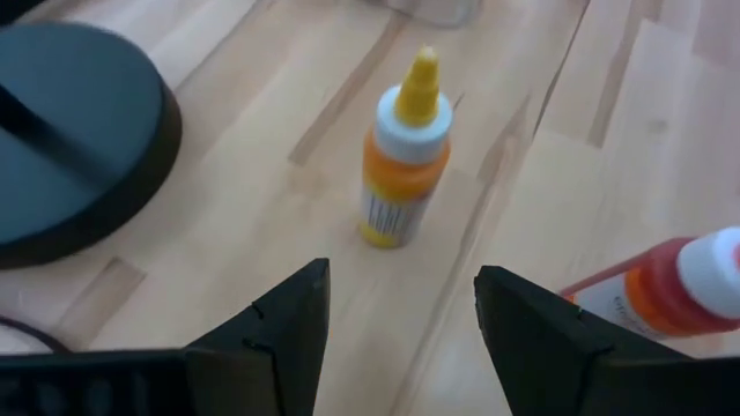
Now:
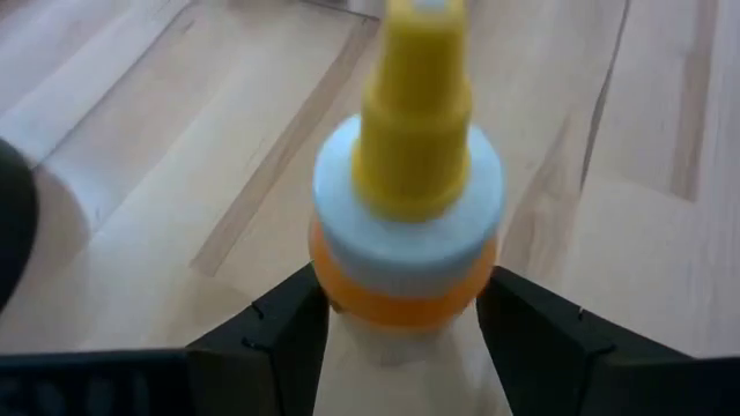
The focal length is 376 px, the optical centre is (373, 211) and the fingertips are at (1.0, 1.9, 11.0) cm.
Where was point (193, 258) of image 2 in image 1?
[289, 155]
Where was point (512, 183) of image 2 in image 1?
[491, 129]
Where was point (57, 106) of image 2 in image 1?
[181, 54]
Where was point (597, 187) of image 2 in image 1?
[543, 136]
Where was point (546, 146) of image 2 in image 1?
[514, 109]
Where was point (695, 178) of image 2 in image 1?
[604, 133]
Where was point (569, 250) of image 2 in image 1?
[519, 175]
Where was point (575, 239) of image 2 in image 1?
[524, 170]
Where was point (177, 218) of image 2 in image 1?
[274, 133]
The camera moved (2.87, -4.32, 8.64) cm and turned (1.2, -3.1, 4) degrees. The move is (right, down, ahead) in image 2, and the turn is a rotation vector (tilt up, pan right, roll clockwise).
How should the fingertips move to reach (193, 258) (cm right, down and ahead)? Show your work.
Match in image 1: (289, 155)
Lens distortion: small
Without the rotation = (289, 155) rotated by (-1.2, 3.1, -4) degrees = (307, 169)
Parallax in x = 307 - 193 = 114 px
Pixels from centre = 307 - 373 = -66 px
Depth = (focal length * move right - pixels from centre * move ahead) / parallax = (376 * 2.87 - (-66) * 8.64) / 114 = (1079.12 - (-570.24)) / 114 = 1649.36 / 114 = 14.5 cm
Right of the camera = (x - centre x) * depth / focal length = (193 - 373) * 14.5 / 376 = -6.9 cm
Down from the camera = (y - centre y) * depth / focal length = (258 - 211) * 14.5 / 376 = 1.8 cm
Offset = (right, down, depth) - fingertips = (-6.9, 1.8, 14.5) - (1.0, 1.9, 11.0) = (-7.9, -0.1, 3.5) cm
Would the fingertips close on that exact spot? no
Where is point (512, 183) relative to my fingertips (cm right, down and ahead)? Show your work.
Match in image 1: (491, 129)
Lens distortion: small
Without the rotation = (491, 129) rotated by (-1.2, 3.1, -4) degrees = (507, 127)
Parallax in y = 127 - 183 = -56 px
Pixels from centre = 127 - 211 = -84 px
Depth = (focal length * move down - pixels from centre * move ahead) / parallax = (376 * (-4.32) - (-84) * 8.64) / (-56) = (-1624.32 - (-725.76)) / (-56) = -898.56 / (-56) = 16.0 cm
Right of the camera = (x - centre x) * depth / focal length = (512 - 373) * 16.0 / 376 = 5.9 cm
Down from the camera = (y - centre y) * depth / focal length = (183 - 211) * 16.0 / 376 = -1.2 cm
Offset = (right, down, depth) - fingertips = (5.9, -1.2, 16.0) - (1.0, 1.9, 11.0) = (4.9, -3.1, 5.0) cm
Would the fingertips close on that exact spot? no
